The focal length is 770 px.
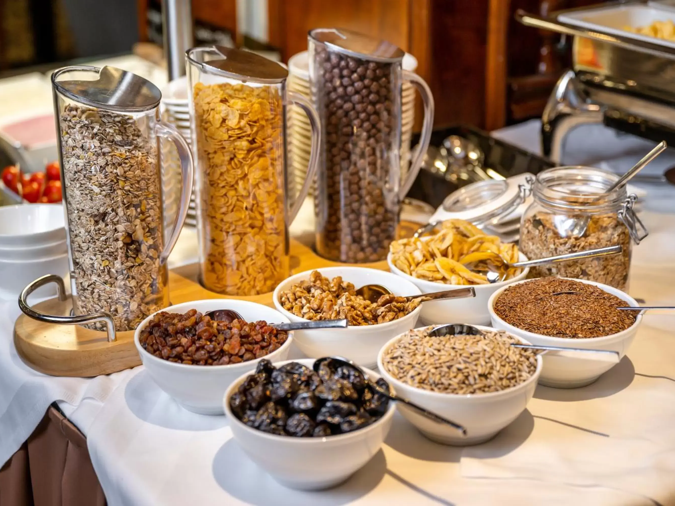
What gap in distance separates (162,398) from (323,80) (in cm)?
51

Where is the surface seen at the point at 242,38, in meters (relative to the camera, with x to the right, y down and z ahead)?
(-0.39, -0.86, 3.12)

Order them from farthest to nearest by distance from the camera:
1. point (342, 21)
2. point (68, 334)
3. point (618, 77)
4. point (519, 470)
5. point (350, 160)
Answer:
point (342, 21), point (618, 77), point (350, 160), point (68, 334), point (519, 470)

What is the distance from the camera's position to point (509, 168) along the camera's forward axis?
4.98ft

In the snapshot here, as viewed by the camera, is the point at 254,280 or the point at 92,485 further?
the point at 254,280

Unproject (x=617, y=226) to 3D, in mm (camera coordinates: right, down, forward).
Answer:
(371, -35, 1034)

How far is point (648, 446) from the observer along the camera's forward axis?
0.81m

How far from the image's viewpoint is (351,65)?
1.08 meters

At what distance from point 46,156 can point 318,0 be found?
1309 mm

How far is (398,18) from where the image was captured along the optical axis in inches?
90.4

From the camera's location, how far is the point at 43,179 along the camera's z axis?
139cm

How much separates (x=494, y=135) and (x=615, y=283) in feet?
3.12

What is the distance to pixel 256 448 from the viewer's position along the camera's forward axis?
2.24 feet

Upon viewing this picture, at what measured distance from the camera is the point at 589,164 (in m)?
1.71

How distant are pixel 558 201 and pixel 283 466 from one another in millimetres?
557

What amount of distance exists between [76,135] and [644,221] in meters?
1.01

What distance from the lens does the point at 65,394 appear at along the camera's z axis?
899 mm

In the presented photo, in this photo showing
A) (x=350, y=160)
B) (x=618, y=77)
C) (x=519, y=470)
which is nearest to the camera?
(x=519, y=470)

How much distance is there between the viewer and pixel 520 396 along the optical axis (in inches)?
29.5

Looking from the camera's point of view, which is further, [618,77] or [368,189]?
[618,77]

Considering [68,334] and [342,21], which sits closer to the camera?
[68,334]

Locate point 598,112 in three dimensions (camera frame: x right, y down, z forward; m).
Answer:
(0.53, -0.28, 1.58)

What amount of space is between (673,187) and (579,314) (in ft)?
2.65
